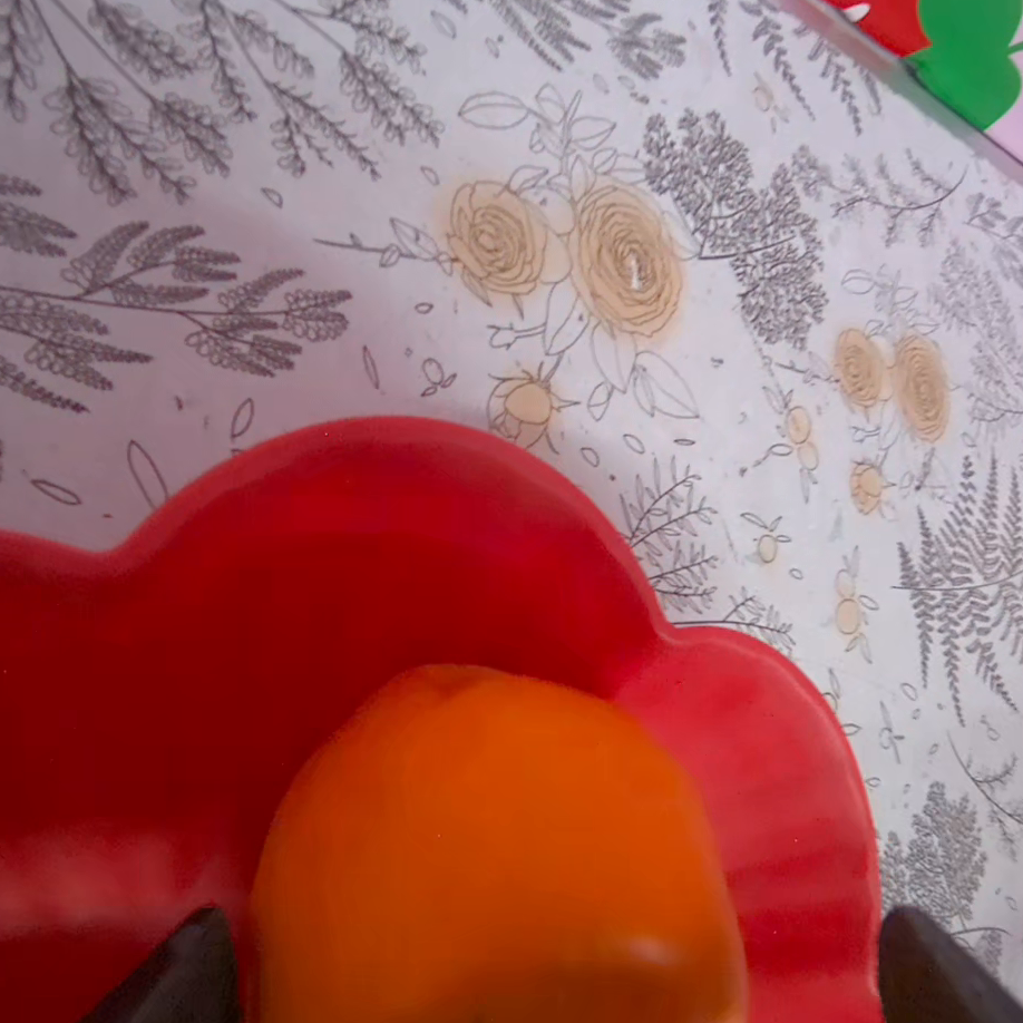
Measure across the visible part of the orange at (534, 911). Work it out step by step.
Actual size ~ 6.3 cm
Opposite edges: (252, 911), (733, 911)
Size in pixels = 733 - 252 = 481 px
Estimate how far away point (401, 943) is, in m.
0.085
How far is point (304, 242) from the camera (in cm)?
15.3
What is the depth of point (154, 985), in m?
0.078
